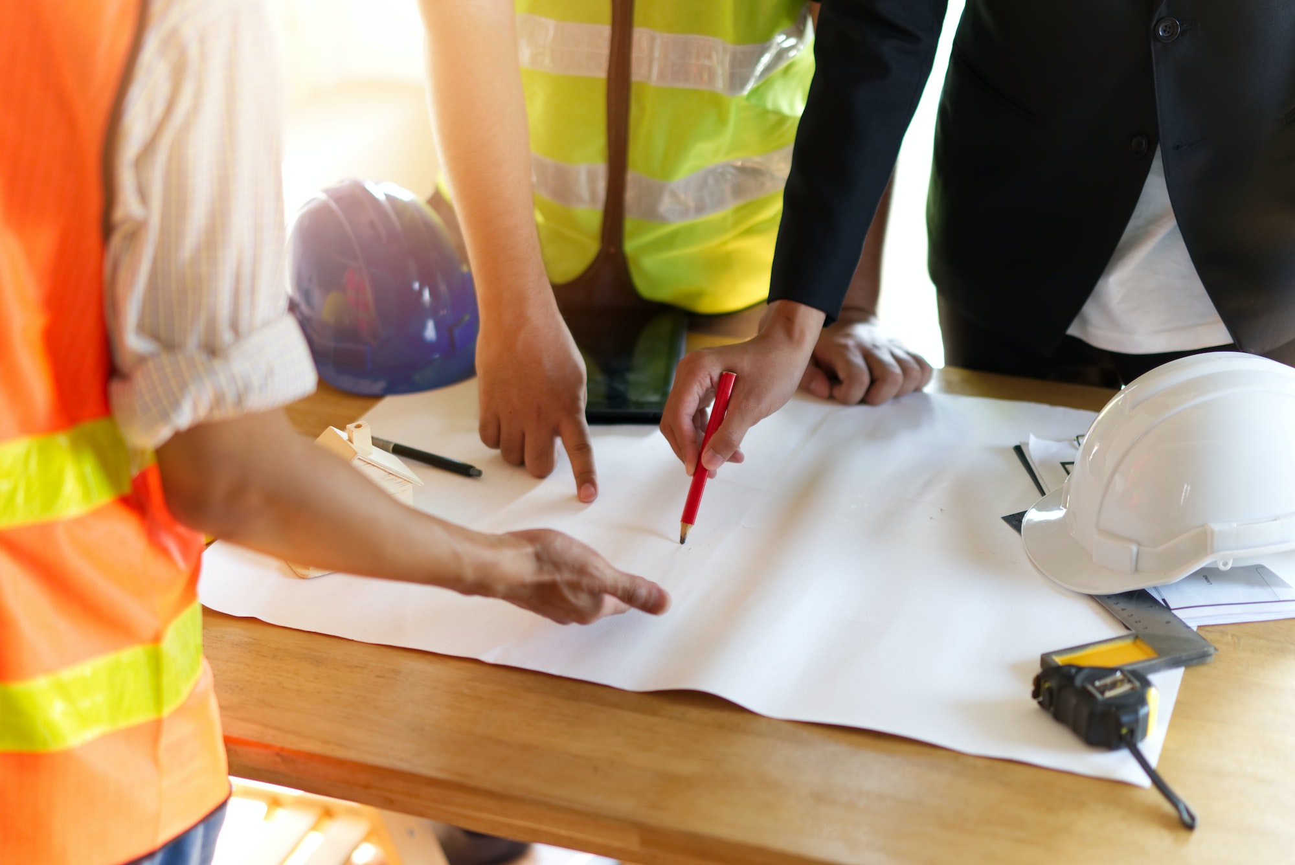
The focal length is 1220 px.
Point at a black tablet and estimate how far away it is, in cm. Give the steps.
Location: (628, 361)
Opposite edges: (618, 422), (637, 311)
Apparent size = √((637 − 618)² + (422 − 311)²) = 113 px
Real size ≈ 12.2 cm
Distance = focal length × real size ÷ apparent size = 1220 × 12.2 ÷ 113 = 131.7 cm
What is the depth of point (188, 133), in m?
0.650
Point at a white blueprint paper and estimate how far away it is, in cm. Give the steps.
Location: (759, 568)
Opposite edges: (215, 545), (1178, 677)
Apparent size = √((1178 − 215)² + (677 − 545)²) = 972 px
Real size ≈ 78.6 cm
Distance = focal length × real size ÷ apparent size = 1220 × 78.6 ÷ 972 = 98.7 cm
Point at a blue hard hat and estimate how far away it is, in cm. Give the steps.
Location: (379, 291)
Opposite edges: (327, 188), (431, 387)
Apparent size = √((431 − 327)² + (387 − 188)²) = 225 px
Real size ≈ 23.0 cm
Distance = focal length × real size ÷ apparent size = 1220 × 23.0 ÷ 225 = 124.7 cm
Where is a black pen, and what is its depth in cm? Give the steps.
Location: (427, 457)
Opposite edges: (373, 440), (480, 474)
Apparent size = √((480 − 373)² + (474 − 440)²) = 112 px
Real size ≈ 10.6 cm
Distance = focal length × real size ÷ apparent size = 1220 × 10.6 ÷ 112 = 115.5 cm
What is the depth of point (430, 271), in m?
1.257
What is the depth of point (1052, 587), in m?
0.978
